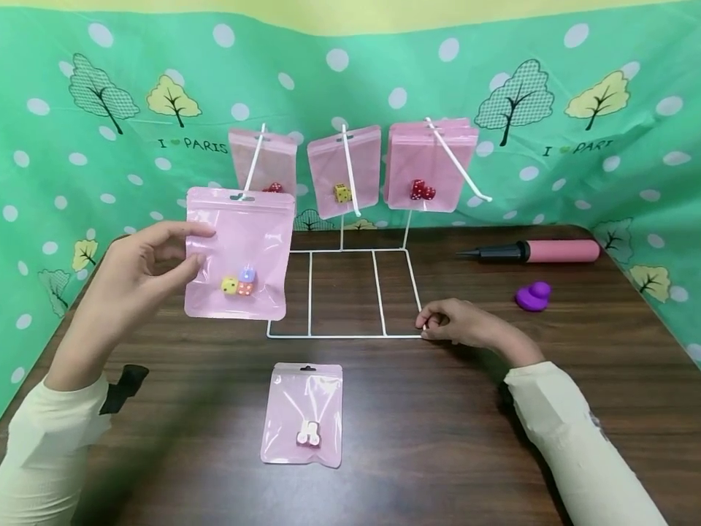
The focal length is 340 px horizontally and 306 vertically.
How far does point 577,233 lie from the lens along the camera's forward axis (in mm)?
735

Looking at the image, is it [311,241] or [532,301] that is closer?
[532,301]

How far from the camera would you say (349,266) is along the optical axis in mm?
662

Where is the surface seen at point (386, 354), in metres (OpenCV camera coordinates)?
(0.053, 0.157, 0.534)

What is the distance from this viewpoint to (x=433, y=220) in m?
0.706

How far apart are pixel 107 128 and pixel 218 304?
1.362ft

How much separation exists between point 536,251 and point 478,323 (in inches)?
10.52

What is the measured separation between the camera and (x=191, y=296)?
33.2cm

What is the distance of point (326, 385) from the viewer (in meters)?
0.490

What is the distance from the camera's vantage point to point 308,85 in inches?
17.83

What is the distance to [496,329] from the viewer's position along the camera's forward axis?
452 mm

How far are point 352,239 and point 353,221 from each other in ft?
0.143

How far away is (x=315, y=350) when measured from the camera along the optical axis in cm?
53.4

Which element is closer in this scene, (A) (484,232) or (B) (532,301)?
(B) (532,301)

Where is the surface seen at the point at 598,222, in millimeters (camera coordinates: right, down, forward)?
(469, -86, 719)

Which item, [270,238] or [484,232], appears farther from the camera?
[484,232]

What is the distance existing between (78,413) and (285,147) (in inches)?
15.38

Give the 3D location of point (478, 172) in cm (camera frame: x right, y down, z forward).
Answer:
(21.1, -16.8, 60.1)

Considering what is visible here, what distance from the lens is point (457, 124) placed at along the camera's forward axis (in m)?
0.471

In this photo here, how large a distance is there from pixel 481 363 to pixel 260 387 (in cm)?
33.0

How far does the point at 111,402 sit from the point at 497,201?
2.122ft

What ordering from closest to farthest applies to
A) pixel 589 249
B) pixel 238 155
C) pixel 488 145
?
pixel 238 155
pixel 488 145
pixel 589 249

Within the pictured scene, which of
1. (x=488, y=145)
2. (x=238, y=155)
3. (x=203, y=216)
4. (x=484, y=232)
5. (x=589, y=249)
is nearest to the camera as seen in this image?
(x=203, y=216)
